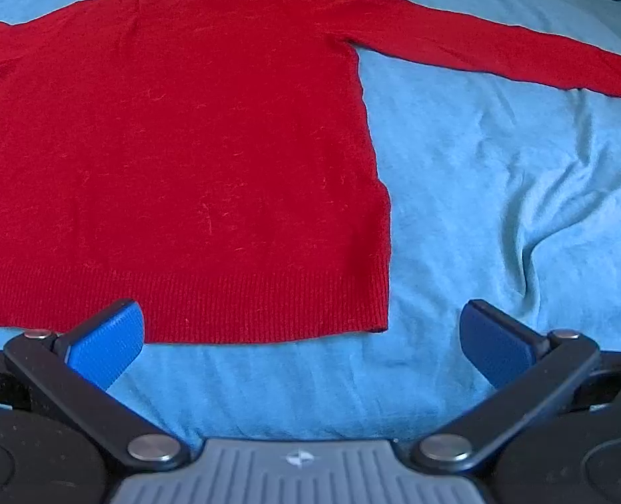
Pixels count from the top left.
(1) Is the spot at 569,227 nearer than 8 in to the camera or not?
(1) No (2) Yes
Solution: (1)
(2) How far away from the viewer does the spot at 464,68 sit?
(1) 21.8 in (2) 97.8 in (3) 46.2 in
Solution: (1)
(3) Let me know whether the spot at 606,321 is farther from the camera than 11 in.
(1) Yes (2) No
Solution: (1)
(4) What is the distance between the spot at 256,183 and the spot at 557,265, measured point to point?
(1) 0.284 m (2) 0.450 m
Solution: (1)
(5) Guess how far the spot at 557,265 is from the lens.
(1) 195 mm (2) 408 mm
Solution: (2)
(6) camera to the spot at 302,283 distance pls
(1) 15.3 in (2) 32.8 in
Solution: (1)
